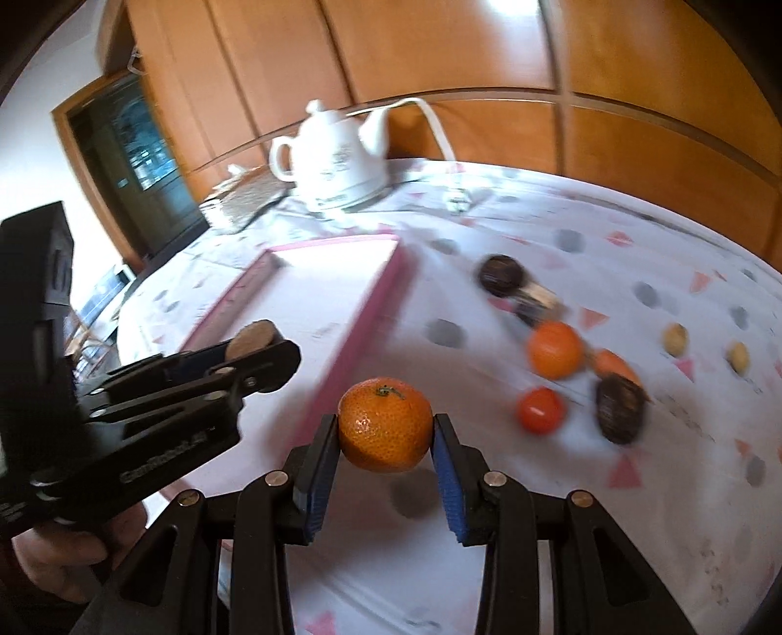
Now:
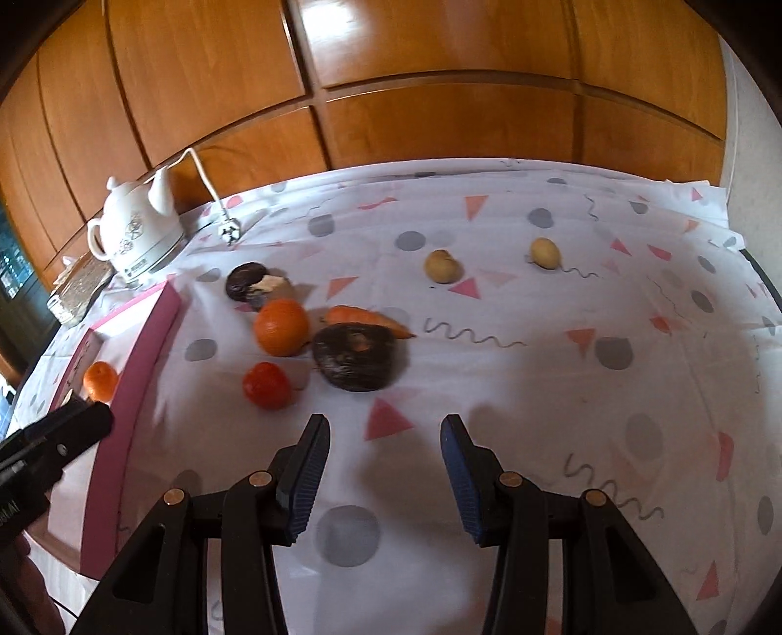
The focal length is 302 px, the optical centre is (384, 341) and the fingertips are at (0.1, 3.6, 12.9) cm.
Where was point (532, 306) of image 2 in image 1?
[723, 405]
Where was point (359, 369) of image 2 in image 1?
[626, 425]
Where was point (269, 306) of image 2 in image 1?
[553, 327]
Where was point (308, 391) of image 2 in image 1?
[570, 425]
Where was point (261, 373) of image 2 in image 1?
[548, 399]
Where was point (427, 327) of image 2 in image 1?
[658, 395]
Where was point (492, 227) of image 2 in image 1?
[707, 311]
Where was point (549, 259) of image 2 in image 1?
[741, 364]
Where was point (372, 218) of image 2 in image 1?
[612, 253]
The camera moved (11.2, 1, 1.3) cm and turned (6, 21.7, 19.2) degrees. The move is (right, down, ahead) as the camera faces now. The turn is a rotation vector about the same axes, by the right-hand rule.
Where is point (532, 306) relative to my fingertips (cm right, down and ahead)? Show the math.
Same point in image 1: (723, 405)
Lens distortion: too large to triangulate
Depth ≈ 19.8 cm
Right of the camera ≈ 10.7 cm
Down from the camera ≈ -2.6 cm
From the fingertips = (right, down, depth) - fingertips = (10.7, -2.6, 19.8) - (0.1, 3.6, 12.9) = (10.6, -6.2, 6.9) cm
Between the fingers? no
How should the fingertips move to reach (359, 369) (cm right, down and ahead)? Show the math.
Same point in image 1: (626, 425)
Lens distortion: too large to triangulate
Depth ≈ 15.9 cm
Right of the camera = (x - centre x) × depth / focal length = (359 - 384) × 15.9 / 302 = -1.3 cm
Down from the camera = (y - centre y) × depth / focal length = (369 - 341) × 15.9 / 302 = 1.5 cm
From the fingertips = (right, down, depth) - fingertips = (-1.3, 1.5, 15.9) - (0.1, 3.6, 12.9) = (-1.4, -2.1, 3.0) cm
Between the fingers? no
